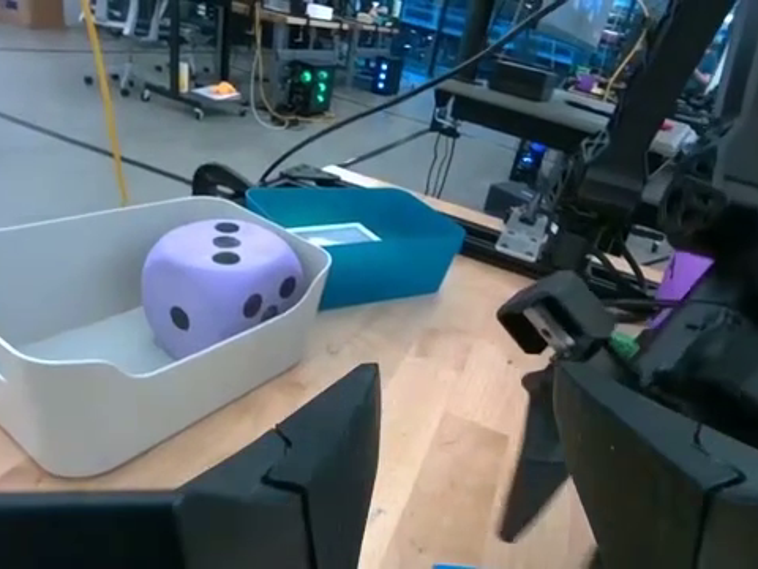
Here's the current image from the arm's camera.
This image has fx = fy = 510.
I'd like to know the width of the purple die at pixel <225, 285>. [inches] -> 4.0
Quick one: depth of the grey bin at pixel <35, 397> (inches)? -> 8.8
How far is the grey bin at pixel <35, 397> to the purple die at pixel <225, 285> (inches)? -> 4.4
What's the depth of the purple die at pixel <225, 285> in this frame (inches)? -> 12.2
